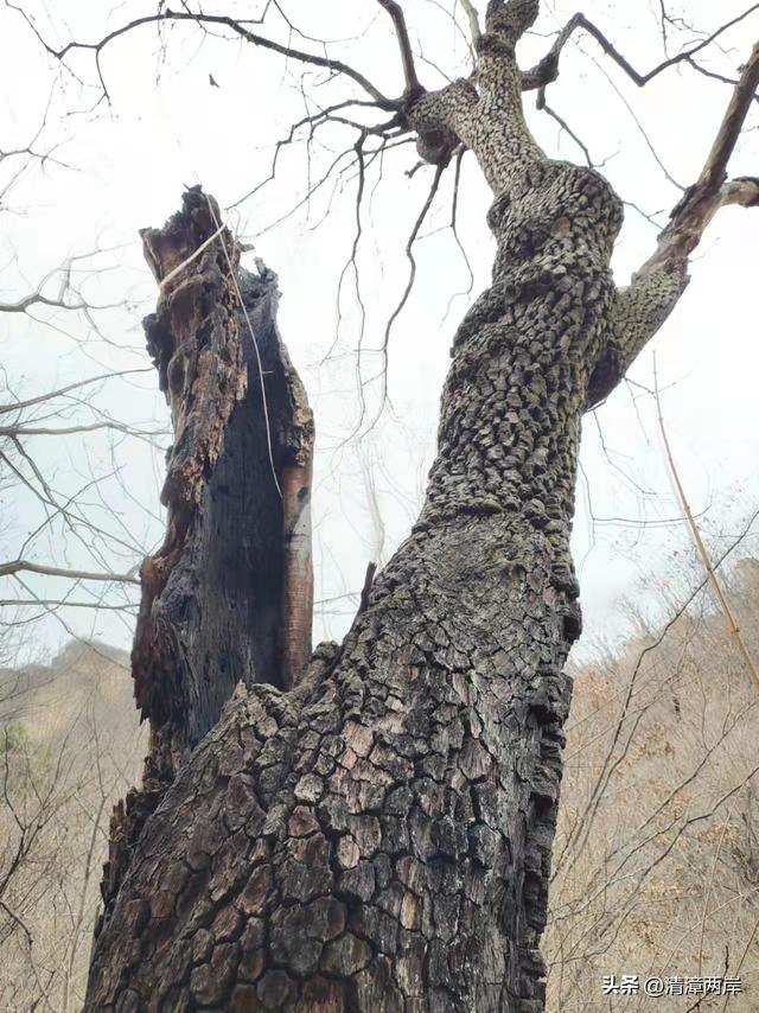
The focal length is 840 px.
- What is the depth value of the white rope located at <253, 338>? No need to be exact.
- 172 cm.
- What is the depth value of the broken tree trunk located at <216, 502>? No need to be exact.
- 174 cm.
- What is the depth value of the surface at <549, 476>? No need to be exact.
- 175 cm.
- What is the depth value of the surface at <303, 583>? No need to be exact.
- 178 cm.
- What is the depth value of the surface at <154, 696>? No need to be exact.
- 151 cm.
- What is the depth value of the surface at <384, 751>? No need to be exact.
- 123 cm.
